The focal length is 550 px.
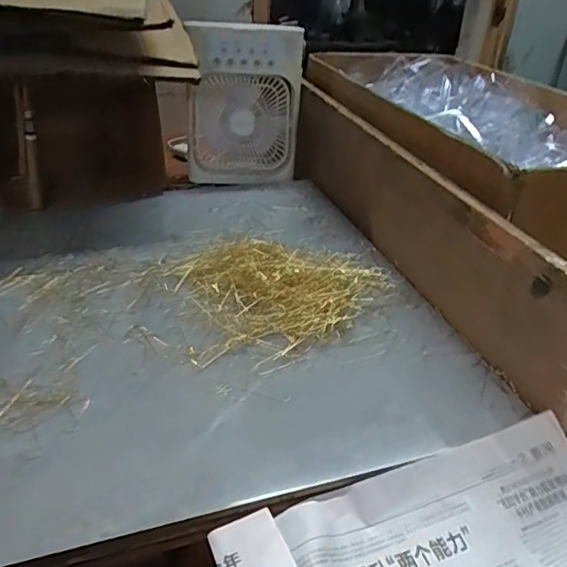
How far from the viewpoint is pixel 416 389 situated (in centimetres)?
53.4

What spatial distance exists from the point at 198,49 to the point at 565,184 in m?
0.619

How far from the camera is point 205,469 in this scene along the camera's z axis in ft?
1.454

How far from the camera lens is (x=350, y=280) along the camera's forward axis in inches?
25.01

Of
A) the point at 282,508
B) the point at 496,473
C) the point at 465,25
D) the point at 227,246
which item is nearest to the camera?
the point at 282,508

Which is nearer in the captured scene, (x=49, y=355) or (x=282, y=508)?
(x=282, y=508)

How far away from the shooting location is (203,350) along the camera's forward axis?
0.570m

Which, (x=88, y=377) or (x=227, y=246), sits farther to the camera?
(x=227, y=246)

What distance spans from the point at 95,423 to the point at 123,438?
3.3 centimetres

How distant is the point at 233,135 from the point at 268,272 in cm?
46.2

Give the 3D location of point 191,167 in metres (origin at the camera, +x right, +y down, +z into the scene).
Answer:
(-0.164, -0.209, 0.984)

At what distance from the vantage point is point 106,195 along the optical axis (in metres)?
0.987

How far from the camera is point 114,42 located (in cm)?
69.6

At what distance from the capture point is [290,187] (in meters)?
0.956

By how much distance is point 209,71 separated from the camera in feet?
2.984

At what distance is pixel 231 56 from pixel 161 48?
0.143 m

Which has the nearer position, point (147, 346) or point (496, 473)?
point (496, 473)

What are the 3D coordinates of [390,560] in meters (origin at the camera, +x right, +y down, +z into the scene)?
(0.080, 0.207, 0.410)

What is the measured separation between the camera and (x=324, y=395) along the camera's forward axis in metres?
0.519

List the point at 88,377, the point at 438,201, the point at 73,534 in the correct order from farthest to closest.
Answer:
the point at 438,201 > the point at 88,377 > the point at 73,534

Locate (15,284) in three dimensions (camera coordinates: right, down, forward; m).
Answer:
(-0.319, 0.001, 0.654)

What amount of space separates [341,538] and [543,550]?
0.516 feet

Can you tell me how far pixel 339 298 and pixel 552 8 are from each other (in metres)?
1.277
